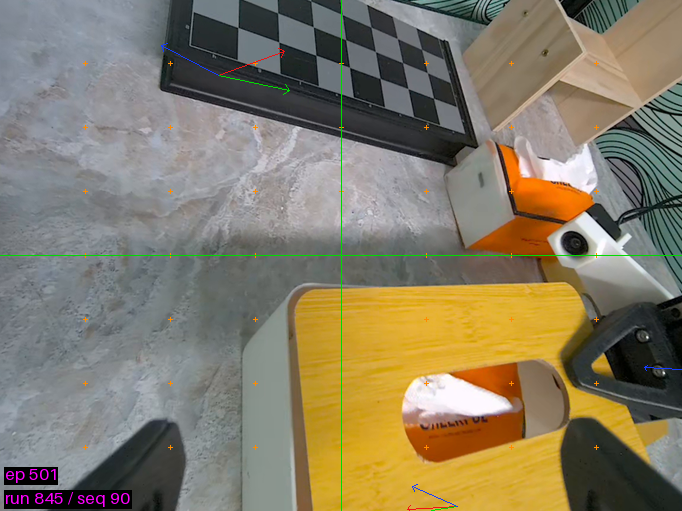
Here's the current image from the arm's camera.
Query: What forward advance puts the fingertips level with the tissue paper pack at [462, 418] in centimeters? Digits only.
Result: 9.0
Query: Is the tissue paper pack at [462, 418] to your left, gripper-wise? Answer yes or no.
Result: No
